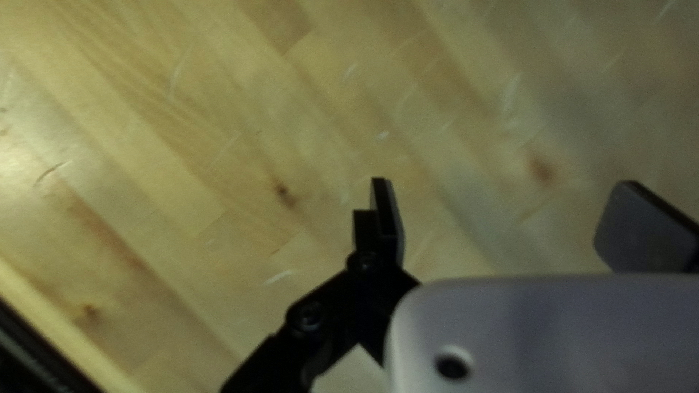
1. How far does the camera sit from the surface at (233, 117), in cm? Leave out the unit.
23.3
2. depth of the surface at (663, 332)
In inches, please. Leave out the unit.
2.7
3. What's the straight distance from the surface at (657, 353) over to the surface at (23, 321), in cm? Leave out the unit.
29.8
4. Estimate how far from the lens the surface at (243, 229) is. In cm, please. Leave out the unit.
24.1
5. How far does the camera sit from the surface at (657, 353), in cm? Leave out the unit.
6.5
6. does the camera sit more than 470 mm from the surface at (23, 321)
Nope.
